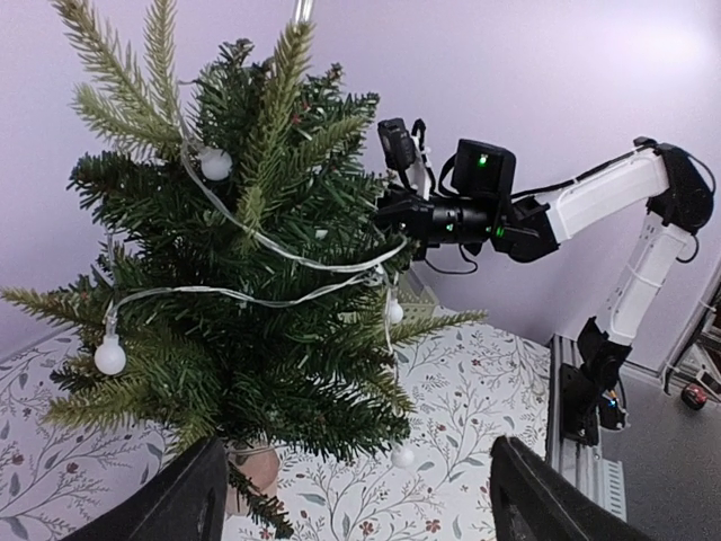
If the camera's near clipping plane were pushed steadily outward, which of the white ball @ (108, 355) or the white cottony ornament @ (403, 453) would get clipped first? the white ball
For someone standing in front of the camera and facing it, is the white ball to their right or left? right
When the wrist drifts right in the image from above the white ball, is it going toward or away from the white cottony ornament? toward
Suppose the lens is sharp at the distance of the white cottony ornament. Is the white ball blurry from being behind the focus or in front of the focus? in front of the focus
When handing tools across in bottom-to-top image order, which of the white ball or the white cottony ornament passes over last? the white ball
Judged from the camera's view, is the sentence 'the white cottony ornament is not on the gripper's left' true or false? true
